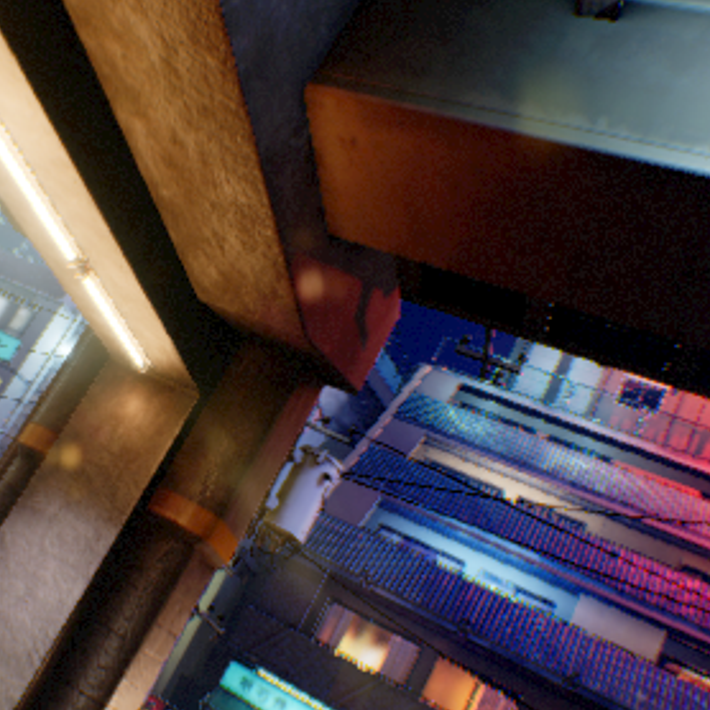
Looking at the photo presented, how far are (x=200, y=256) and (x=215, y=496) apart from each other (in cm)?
338

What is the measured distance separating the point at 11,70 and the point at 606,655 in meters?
20.2

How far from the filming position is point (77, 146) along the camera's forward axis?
663 centimetres

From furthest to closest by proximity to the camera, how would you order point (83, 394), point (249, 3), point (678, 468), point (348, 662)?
point (678, 468) > point (348, 662) > point (83, 394) > point (249, 3)

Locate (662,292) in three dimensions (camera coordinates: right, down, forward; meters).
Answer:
(2.41, -0.50, 7.50)

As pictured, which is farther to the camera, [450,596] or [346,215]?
[450,596]

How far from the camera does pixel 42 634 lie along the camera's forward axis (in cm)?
923

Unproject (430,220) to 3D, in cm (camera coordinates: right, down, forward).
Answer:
(61, -123, 793)

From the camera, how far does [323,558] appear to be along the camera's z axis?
2098 cm

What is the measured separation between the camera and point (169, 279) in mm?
8847

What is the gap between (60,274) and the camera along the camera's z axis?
914 cm

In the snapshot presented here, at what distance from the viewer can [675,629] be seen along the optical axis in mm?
23011

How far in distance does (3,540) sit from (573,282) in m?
7.32

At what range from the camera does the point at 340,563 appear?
22.2 m

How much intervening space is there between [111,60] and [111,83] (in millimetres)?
293

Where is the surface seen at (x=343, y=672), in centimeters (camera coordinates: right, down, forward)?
(-43, 801, 2072)

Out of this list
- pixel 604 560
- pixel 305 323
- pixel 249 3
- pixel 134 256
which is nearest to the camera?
pixel 249 3

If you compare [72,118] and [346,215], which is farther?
[346,215]

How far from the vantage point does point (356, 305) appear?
1053 cm

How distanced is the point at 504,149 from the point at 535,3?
135cm

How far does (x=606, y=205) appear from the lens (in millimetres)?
6869

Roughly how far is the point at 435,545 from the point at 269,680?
6581mm

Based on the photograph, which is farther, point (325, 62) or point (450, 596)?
point (450, 596)
